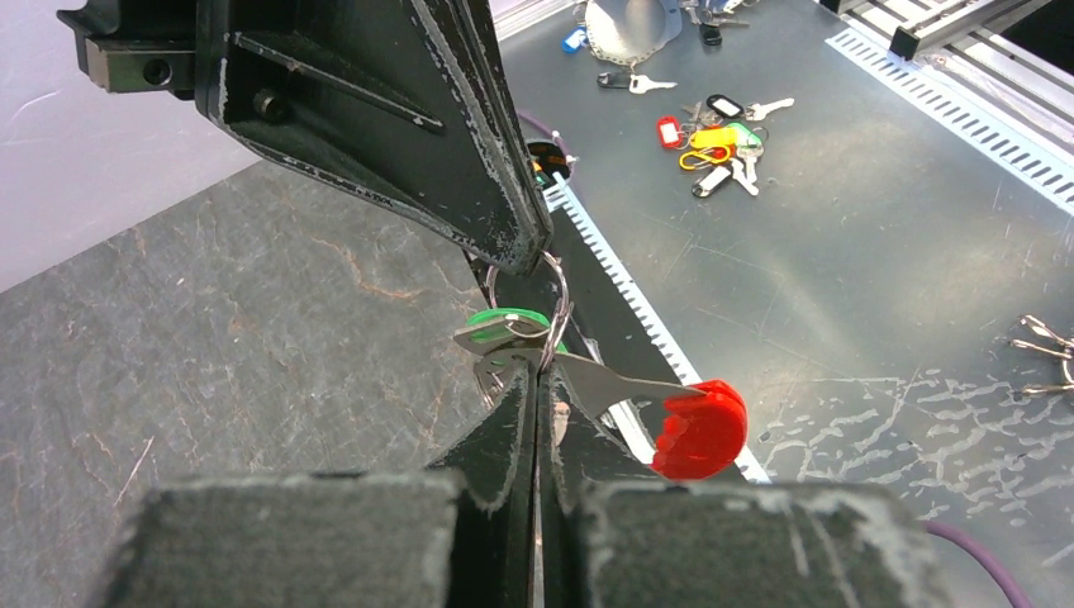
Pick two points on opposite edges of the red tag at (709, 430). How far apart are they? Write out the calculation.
Actual span ~ 3.0 cm
Endpoints: (664, 430), (746, 430)
Span in the image = 746 - 664 = 82 px
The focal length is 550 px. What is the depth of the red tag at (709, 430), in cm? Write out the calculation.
Distance from the camera = focal length * actual span / span in the image = 550 * 3.0 / 82 = 20.1 cm
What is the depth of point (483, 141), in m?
0.118
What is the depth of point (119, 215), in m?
0.762
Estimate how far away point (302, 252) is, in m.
0.640
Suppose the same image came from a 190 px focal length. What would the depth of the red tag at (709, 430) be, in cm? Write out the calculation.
Distance from the camera = focal length * actual span / span in the image = 190 * 3.0 / 82 = 7.0 cm
